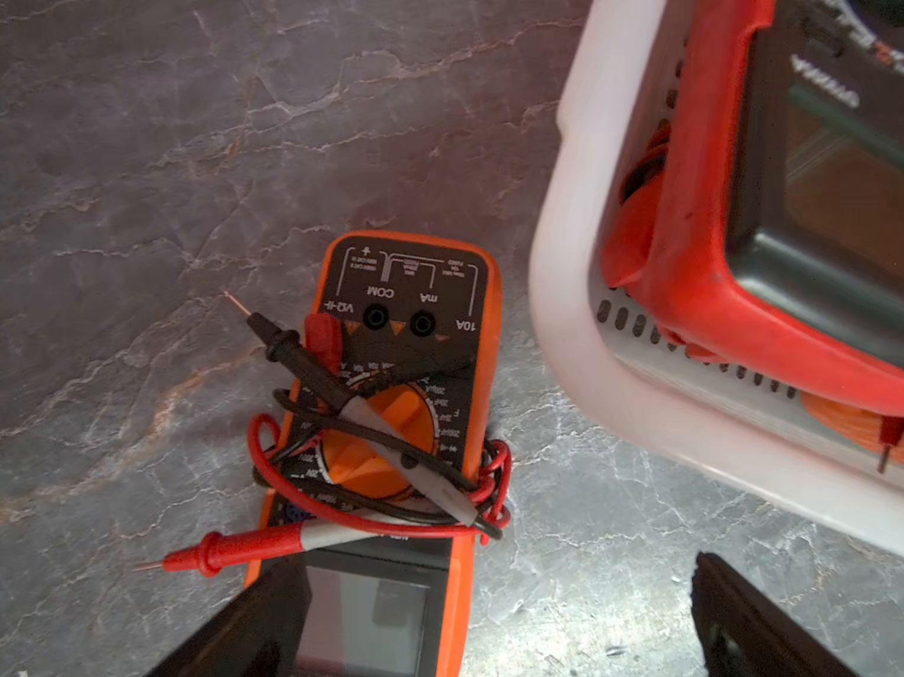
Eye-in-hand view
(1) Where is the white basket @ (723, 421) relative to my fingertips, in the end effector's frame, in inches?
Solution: right 2.1, then up 1.3, then forward 0.6
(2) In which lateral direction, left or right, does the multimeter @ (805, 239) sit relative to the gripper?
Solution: right
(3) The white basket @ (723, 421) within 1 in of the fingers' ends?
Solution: Nope
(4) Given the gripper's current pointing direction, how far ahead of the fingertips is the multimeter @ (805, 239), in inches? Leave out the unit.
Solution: 0.8
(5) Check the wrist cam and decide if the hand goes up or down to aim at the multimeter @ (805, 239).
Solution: up
